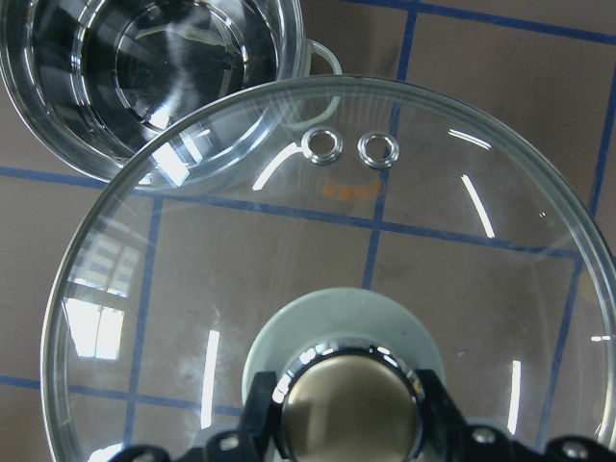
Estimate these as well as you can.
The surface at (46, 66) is 9.6 cm above the work surface.
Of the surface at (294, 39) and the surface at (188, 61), the surface at (294, 39) is higher.
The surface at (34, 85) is 11.3 cm above the work surface.
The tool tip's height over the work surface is 33.6 cm.
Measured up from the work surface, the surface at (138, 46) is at 3.1 cm.
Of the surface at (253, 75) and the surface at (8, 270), the surface at (8, 270) is lower.
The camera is 49.0 cm above the work surface.
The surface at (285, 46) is 12.3 cm above the work surface.
